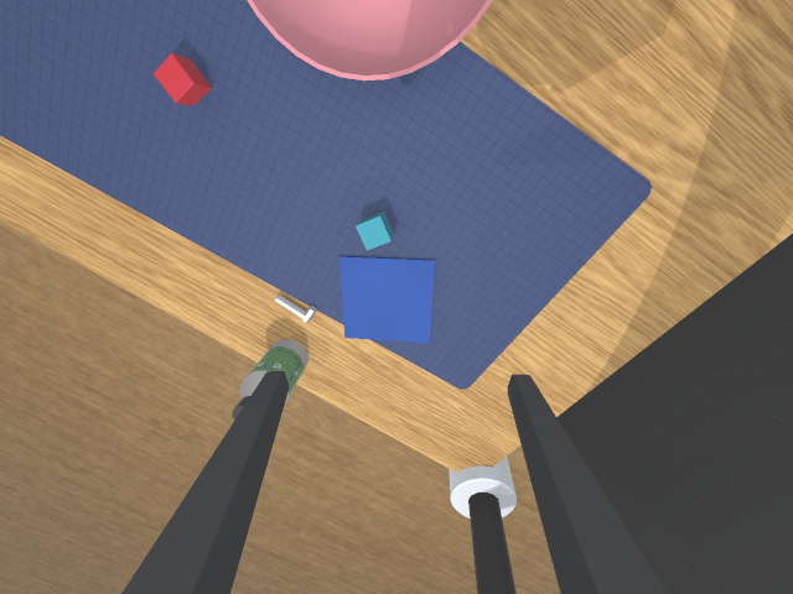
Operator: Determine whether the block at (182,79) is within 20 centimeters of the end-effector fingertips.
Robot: nope
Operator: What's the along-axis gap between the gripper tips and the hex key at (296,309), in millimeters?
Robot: About 190 millimeters, forward only.
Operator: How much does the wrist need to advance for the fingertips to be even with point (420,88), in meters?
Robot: 0.234 meters or so.
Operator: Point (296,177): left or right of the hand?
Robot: I'd say left.
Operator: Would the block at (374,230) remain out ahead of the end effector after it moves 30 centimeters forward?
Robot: nope
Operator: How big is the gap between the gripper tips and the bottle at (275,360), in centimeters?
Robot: Around 26.0 centimeters to the bottle at (275,360).
